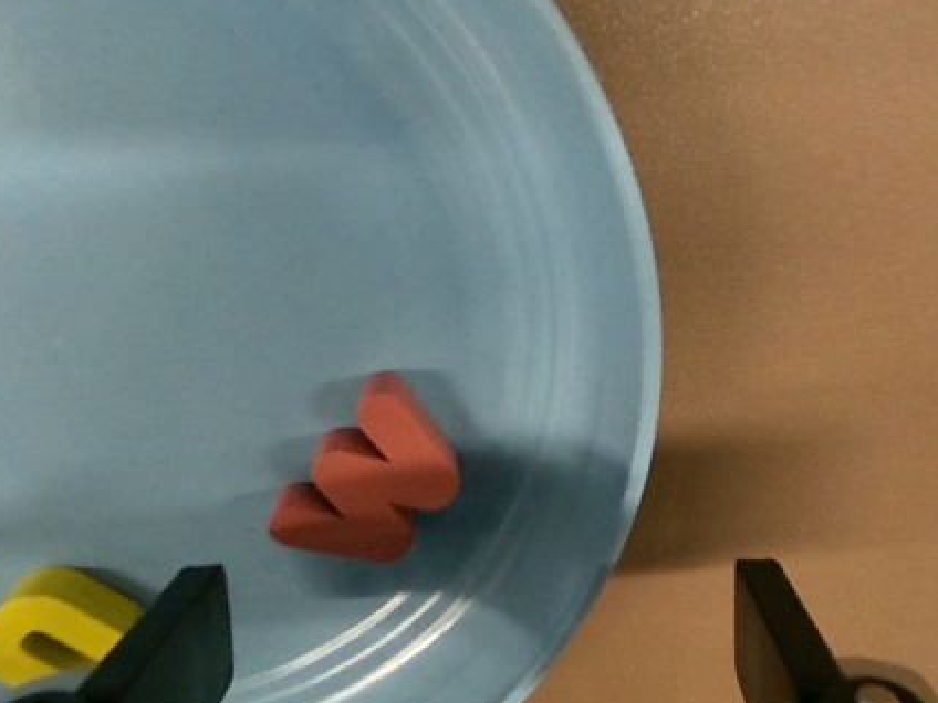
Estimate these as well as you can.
<question>If the left and right halves of the photo were swapped, would the yellow letter @ x=51, y=622 end up in the right half?
(A) no
(B) yes</question>
<answer>B</answer>
<question>If the yellow letter @ x=51, y=622 and the red letter @ x=366, y=502 were packed into a tray keeping their left-to-right order from the photo, which end would the yellow letter @ x=51, y=622 go in, left or right?
(A) right
(B) left</question>
<answer>B</answer>
<question>Were the light blue plate @ x=160, y=127 exchanged with an item placed at the very middle of the picture, in which direction, right or left, would the light blue plate @ x=160, y=127 be carried?
(A) right
(B) left</question>
<answer>A</answer>
<question>Which vertical line of a 3x3 composition grid lies closer to the light blue plate @ x=160, y=127: left or right?
(A) left
(B) right</question>
<answer>A</answer>
<question>If you slide a sheet of paper up over the printed photo from its bottom edge, which of the red letter @ x=366, y=502 or the yellow letter @ x=51, y=622 gets hidden first?
(A) the yellow letter
(B) the red letter</question>
<answer>A</answer>
